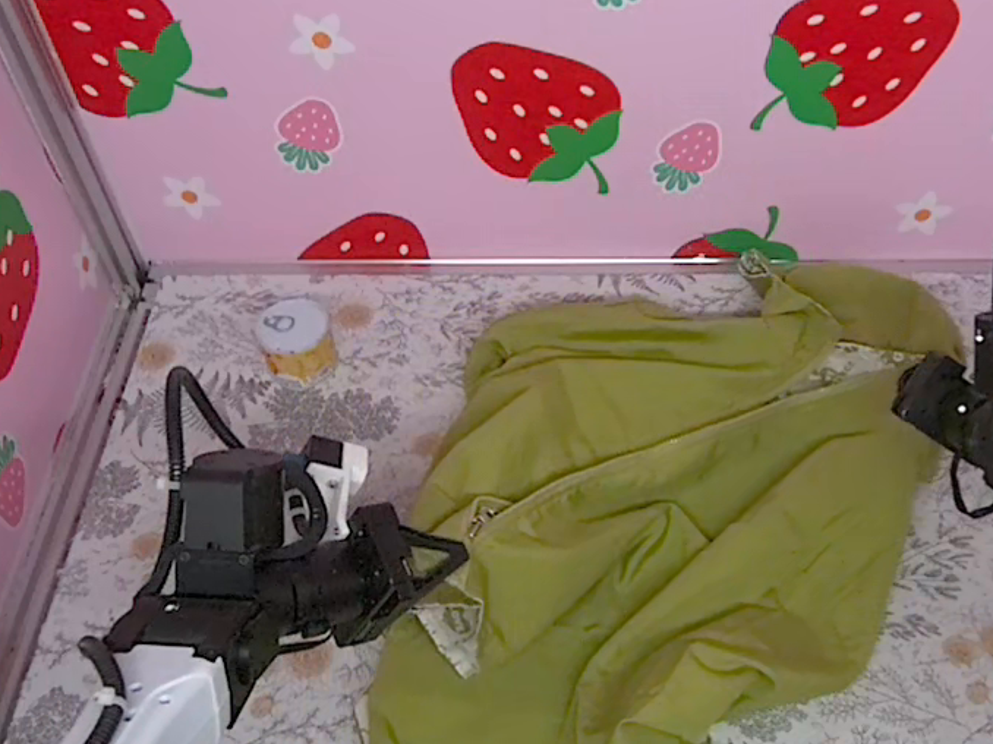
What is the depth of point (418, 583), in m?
0.771
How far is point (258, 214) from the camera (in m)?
1.222
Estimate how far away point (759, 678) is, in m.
0.848
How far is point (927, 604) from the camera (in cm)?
97.1
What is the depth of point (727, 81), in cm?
109.4
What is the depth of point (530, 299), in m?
1.216
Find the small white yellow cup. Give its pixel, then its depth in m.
(295, 340), 1.108 m
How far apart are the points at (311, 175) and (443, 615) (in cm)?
53.1
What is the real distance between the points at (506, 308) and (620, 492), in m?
0.312
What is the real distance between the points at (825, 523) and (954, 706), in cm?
18.8
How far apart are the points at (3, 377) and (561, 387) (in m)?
0.532
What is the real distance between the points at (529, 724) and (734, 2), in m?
0.687
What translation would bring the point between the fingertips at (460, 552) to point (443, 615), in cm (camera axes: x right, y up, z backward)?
-2.5, -6.9, -8.9
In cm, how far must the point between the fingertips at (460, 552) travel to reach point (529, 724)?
16.7
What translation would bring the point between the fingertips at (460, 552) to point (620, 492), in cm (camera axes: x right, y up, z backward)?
12.9, 2.8, -16.0
